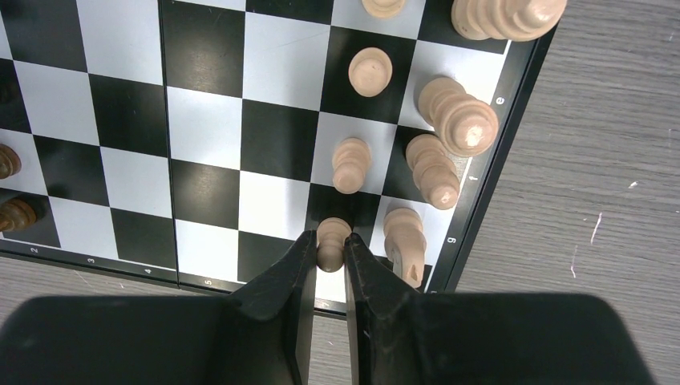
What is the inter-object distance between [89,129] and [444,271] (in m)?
0.17

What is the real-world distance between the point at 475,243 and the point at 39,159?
0.21 meters

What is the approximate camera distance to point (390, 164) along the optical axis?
145mm

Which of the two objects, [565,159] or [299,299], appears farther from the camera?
[565,159]

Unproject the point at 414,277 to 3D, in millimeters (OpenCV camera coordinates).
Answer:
(28, 28, 122)

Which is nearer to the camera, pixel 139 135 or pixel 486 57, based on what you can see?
pixel 486 57

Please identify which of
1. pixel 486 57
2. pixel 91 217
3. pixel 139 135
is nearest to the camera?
pixel 486 57

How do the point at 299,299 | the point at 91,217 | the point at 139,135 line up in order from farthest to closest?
the point at 91,217
the point at 139,135
the point at 299,299

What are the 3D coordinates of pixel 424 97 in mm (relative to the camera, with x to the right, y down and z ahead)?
(33, -37, 128)

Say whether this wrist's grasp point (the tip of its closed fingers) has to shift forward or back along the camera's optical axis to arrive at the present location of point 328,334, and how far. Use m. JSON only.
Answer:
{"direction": "forward", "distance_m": 0.063}

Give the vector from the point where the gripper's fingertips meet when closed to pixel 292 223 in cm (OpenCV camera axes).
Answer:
(-1.7, -0.6, 1.3)

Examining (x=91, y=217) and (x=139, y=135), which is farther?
(x=91, y=217)

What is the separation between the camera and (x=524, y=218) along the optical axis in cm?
16.8

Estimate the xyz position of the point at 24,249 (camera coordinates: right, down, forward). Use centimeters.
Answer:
(-16.9, 2.9, 18.6)

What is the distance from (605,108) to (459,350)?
0.16 metres

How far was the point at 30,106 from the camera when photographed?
14.9 centimetres

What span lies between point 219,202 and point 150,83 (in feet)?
0.19

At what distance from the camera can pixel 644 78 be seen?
0.14 m

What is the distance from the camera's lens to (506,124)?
134 mm

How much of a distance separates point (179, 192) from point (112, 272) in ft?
0.23

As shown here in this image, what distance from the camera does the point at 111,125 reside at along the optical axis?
14.9cm

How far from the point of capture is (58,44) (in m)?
0.14

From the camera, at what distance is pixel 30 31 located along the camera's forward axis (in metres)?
0.14

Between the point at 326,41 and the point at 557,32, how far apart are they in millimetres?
90

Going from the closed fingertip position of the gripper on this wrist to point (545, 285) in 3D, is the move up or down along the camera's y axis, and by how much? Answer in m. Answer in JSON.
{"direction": "down", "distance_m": 0.029}

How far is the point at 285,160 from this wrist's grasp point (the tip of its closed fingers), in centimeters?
3.8

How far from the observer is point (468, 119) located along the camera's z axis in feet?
0.29
